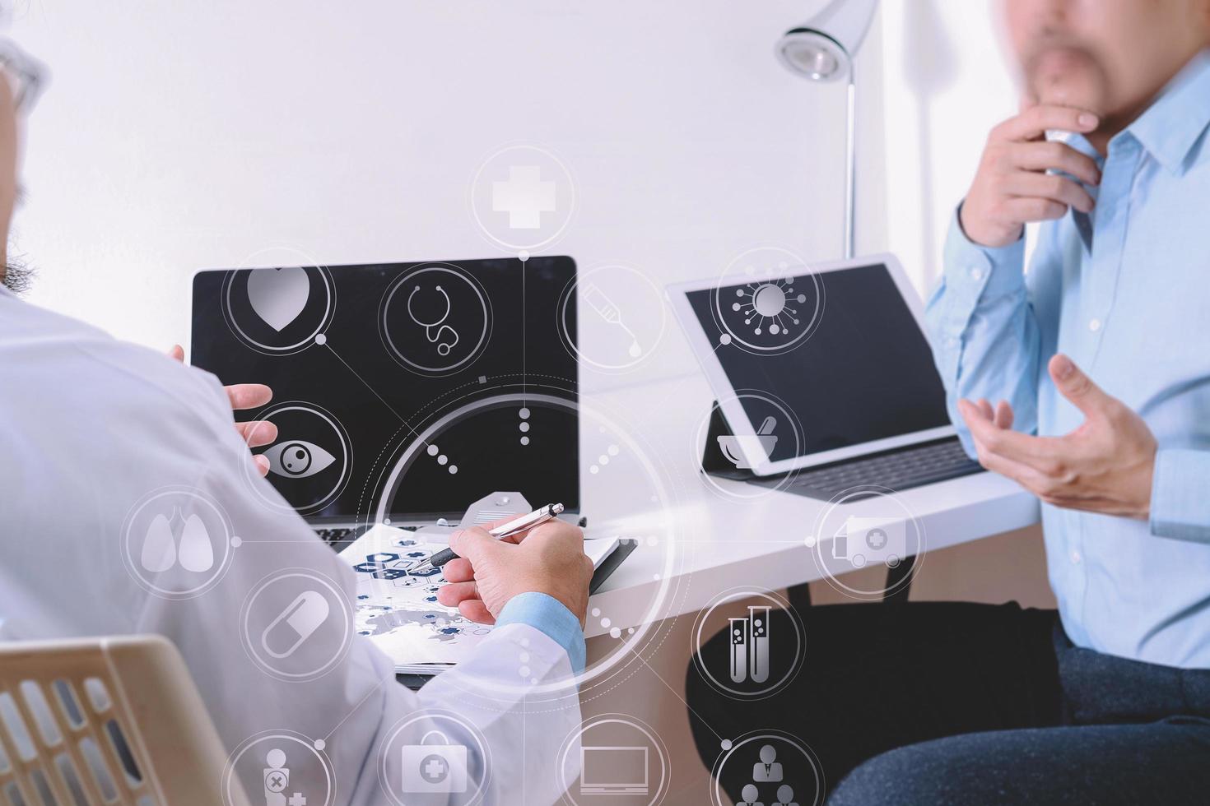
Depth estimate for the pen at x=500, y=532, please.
The camera is 95.5 centimeters from the pen at x=500, y=532.

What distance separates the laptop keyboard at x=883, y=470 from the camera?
It's 96.0 centimeters away.

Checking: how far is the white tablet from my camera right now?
About 97.0 centimeters from the camera.

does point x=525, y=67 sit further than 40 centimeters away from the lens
Yes

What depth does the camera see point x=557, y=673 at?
It's about 87.2 centimeters away.

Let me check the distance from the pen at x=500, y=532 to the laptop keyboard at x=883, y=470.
About 33.6 centimeters, straight-line.

